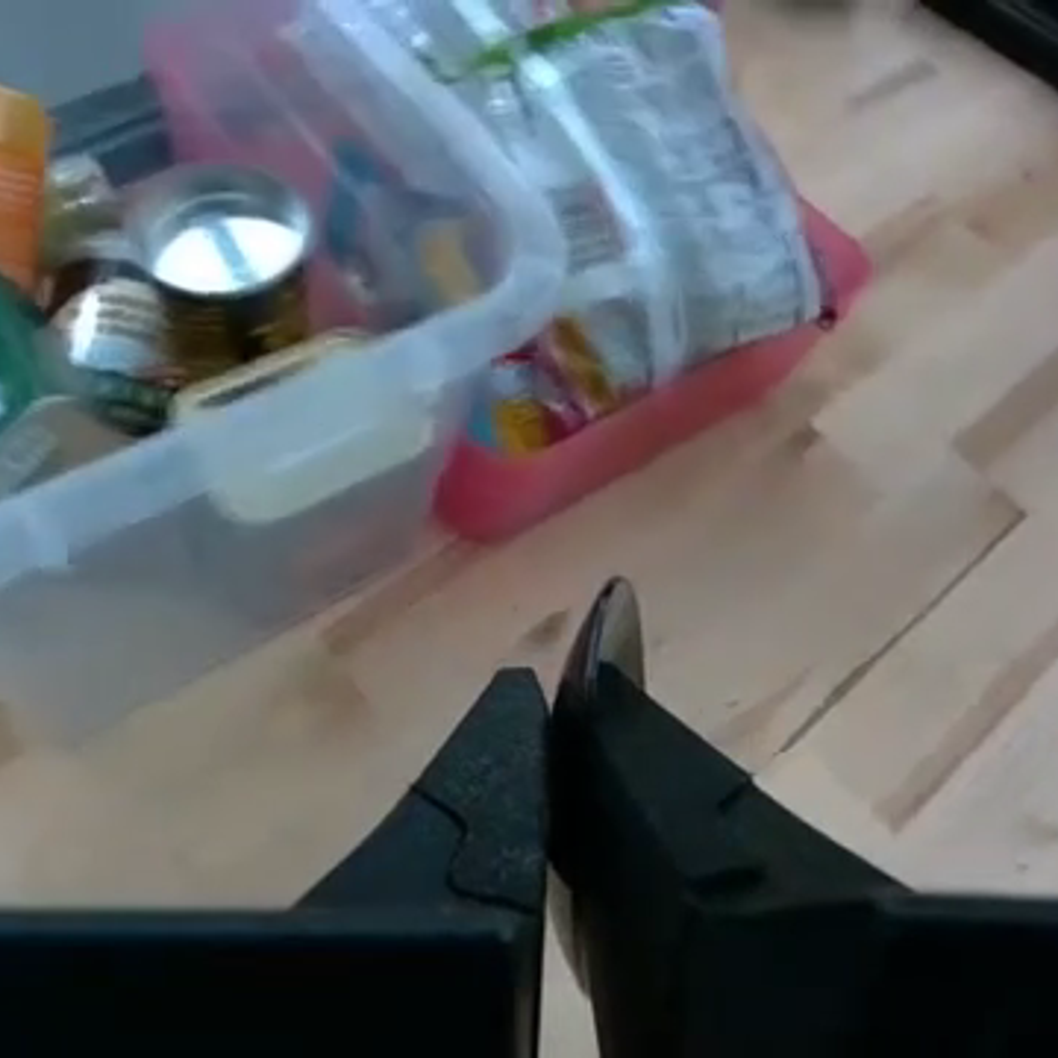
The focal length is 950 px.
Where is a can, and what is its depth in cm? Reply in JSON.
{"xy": [218, 216], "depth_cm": 27.8}
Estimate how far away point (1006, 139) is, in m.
0.53
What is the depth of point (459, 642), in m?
0.33
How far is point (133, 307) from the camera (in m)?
0.31
